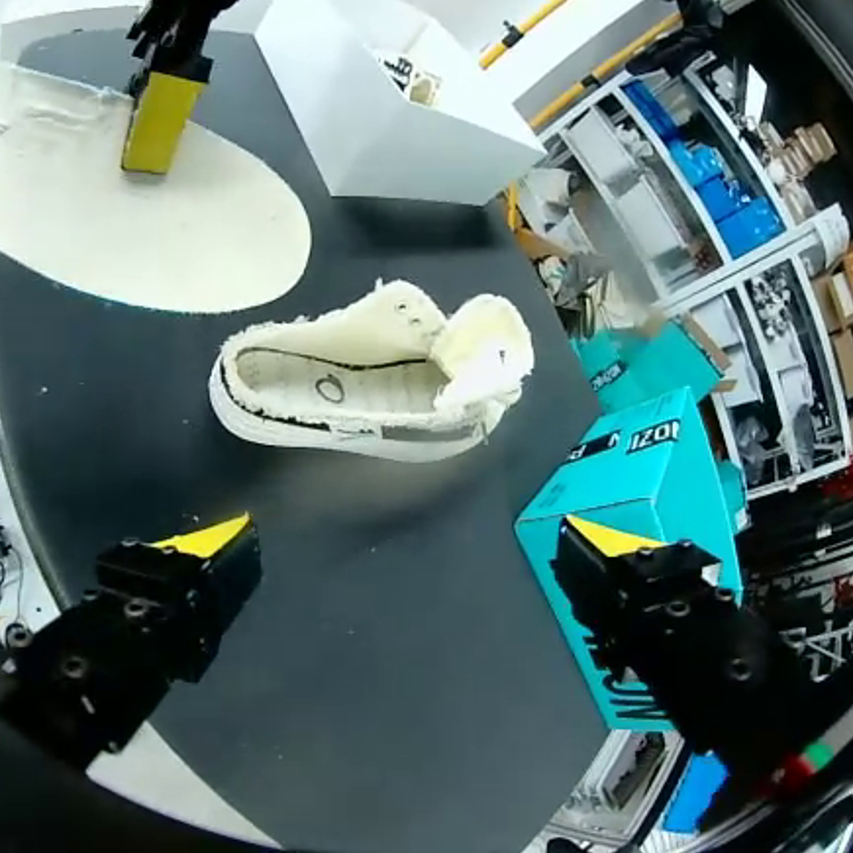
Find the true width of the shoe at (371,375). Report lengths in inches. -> I'd put it at 4.9 in.
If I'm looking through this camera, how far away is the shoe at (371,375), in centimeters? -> About 34.8 cm from the camera.
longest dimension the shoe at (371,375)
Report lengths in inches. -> I'd say 7.9 in.
